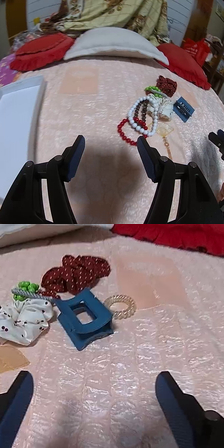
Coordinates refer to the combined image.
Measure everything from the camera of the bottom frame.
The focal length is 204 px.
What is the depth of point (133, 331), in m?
0.227
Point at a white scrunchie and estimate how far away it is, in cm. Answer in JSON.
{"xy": [23, 321], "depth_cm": 22.7}
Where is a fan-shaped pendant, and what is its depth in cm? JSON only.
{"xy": [6, 363], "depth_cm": 21.7}
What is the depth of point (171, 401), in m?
0.080
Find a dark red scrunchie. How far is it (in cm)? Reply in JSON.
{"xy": [76, 274], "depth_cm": 28.1}
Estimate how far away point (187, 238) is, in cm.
34.8
